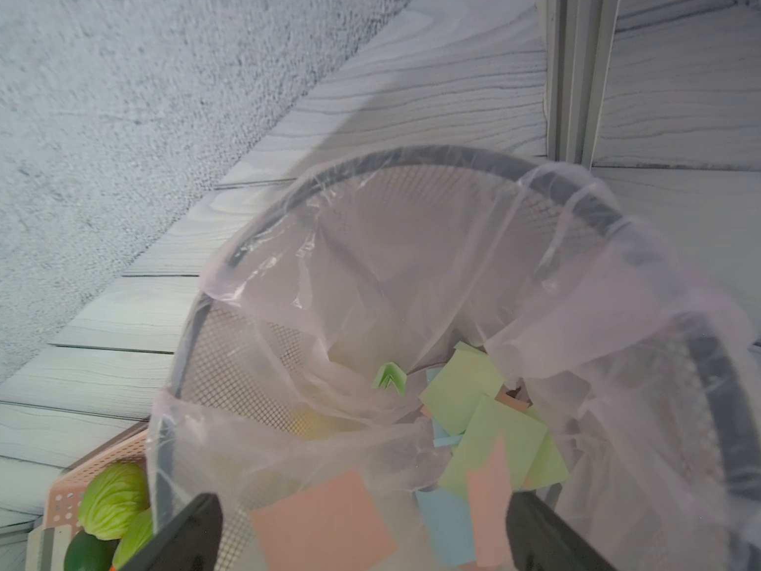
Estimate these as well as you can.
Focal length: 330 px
> Homework: given the wrist camera view, must the robot's hand move up or down to point directly at the pink sticky note seen at x=323, y=535?
Down.
> Give me the range from the camera to the green sticky note seen at x=468, y=379. [meters] No need to be exact.
0.29 m.
> L/R offset to the green sticky note seen at x=468, y=379 from the tips, in meters? No need to be exact.
Right 0.09 m.
> Lateral offset direction of the pink sticky note seen at x=323, y=535 relative to the TCP: left or right?
Left.
> What is the forward (approach-axis) distance from the jaw tips to the pink sticky note seen at x=323, y=535, in meters? No need to be exact.
0.06 m.
